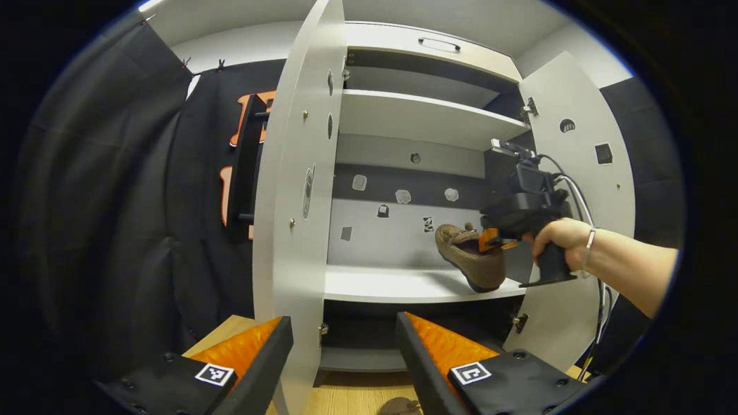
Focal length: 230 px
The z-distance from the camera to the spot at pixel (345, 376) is 438 millimeters.
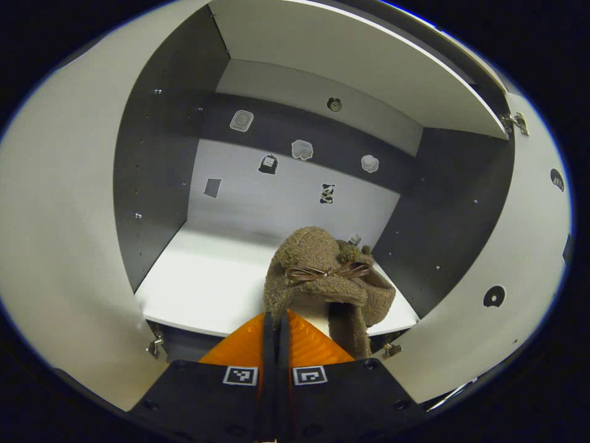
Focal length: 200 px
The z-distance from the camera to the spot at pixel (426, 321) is 279 millimeters.
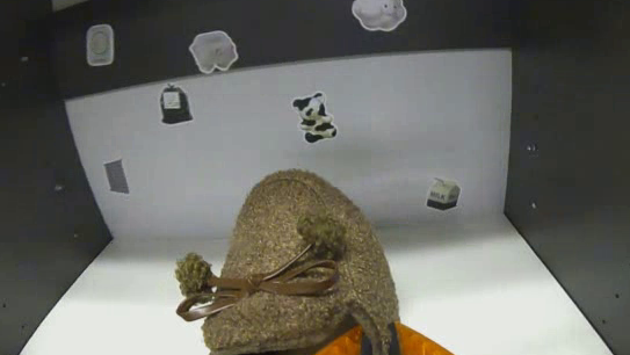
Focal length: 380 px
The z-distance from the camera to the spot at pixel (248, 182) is 407 millimeters.
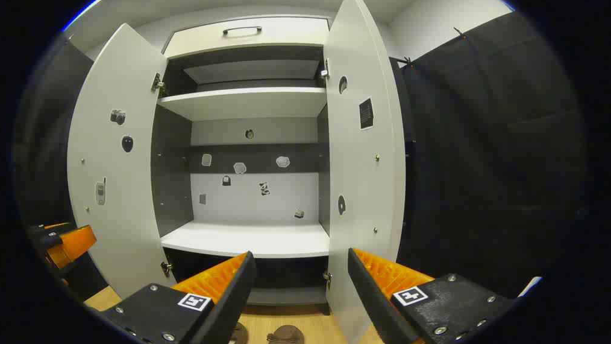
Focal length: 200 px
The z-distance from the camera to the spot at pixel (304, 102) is 557 millimeters.
